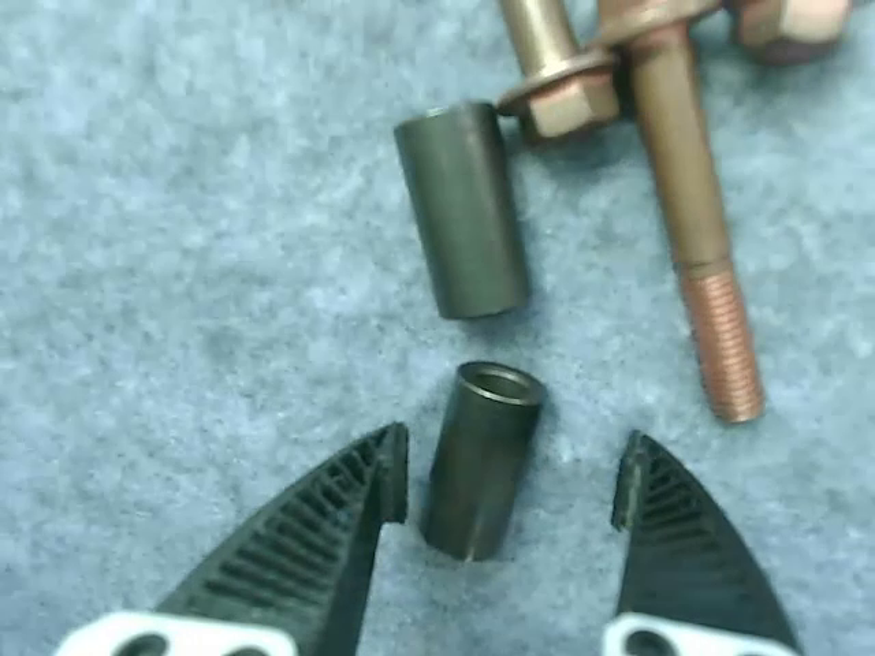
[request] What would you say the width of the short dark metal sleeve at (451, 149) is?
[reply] The short dark metal sleeve at (451, 149): about 16 mm.
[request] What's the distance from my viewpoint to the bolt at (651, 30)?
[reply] Estimated at 88 mm.
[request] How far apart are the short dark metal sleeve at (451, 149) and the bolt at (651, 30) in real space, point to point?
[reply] It's about 33 mm.
